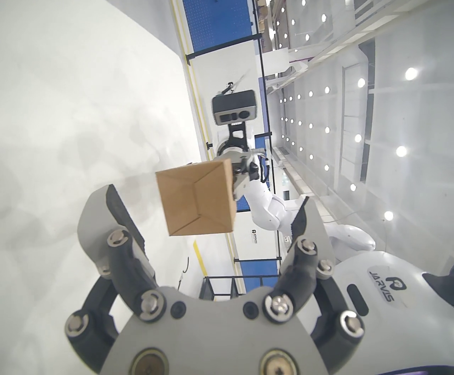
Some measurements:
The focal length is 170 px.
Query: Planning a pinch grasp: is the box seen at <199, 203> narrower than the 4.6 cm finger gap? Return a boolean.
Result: false
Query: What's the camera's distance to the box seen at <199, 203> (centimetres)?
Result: around 19.6 cm
